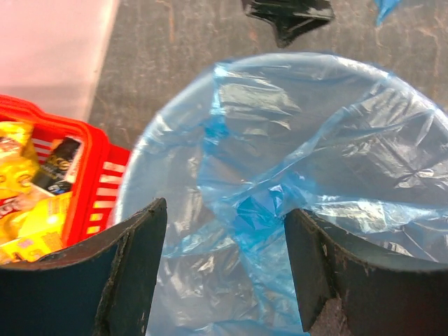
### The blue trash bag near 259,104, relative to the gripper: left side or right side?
right

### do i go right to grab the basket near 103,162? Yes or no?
no

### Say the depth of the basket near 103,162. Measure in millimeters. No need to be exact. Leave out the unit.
291

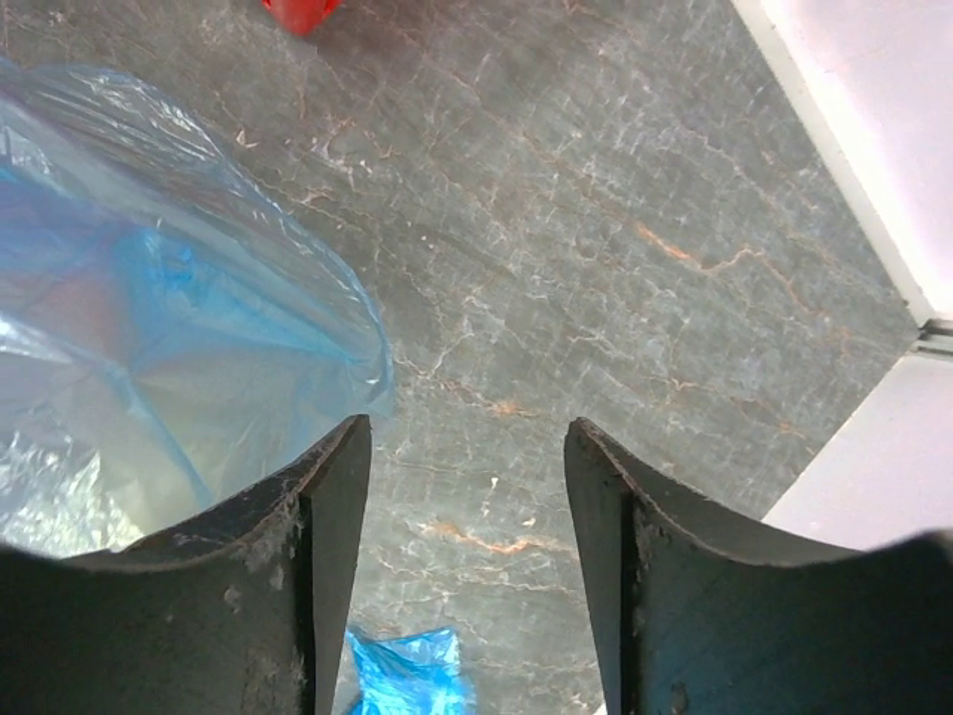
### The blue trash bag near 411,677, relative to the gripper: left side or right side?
left

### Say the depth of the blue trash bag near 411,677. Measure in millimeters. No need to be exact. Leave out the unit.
431

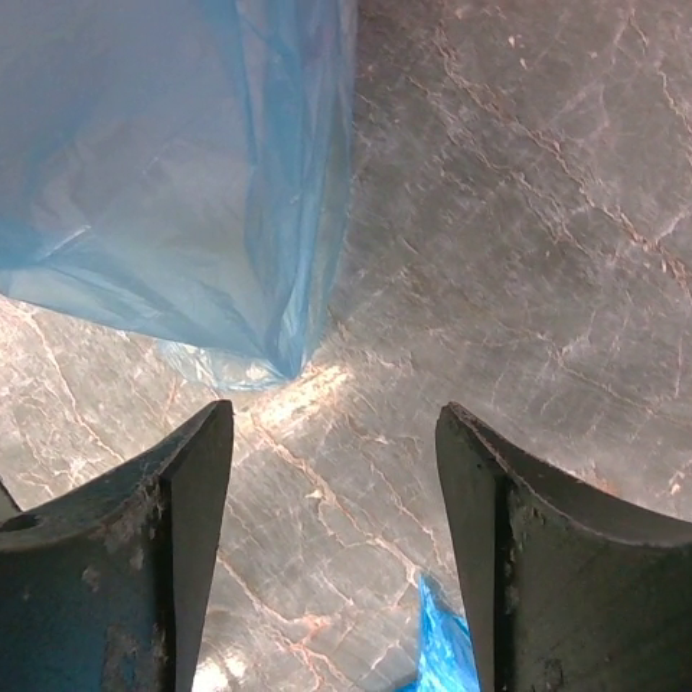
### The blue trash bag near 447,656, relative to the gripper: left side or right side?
right

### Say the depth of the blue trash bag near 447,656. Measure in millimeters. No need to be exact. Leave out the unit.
280

